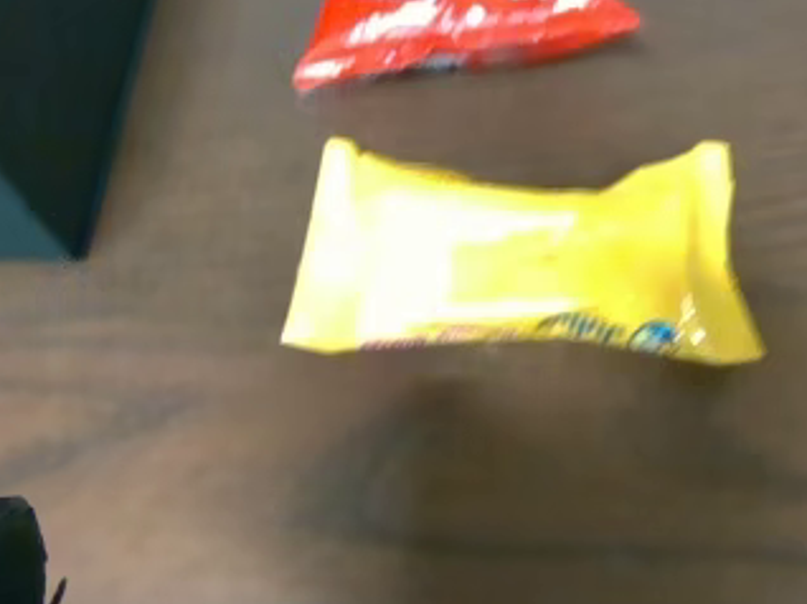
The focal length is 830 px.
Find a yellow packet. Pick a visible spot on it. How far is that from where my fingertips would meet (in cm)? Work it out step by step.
Where the fingertips would meet: pixel (427, 560), depth ≈ 9.5 cm
Yellow packet: pixel (450, 260), depth ≈ 22.9 cm
Ahead = object depth - fingertip depth = 22.9 - 9.5 = 13.4 cm
Right of the fingertips ≈ 0.6 cm
Down from the fingertips ≈ -3.4 cm
Total distance = sqrt(ahead^2 + right^2 + down^2) = sqrt(13.4^2 + 0.6^2 + (-3.4)^2) = 13.8 cm
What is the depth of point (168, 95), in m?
0.288
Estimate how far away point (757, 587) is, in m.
0.208
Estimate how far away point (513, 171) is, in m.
0.269
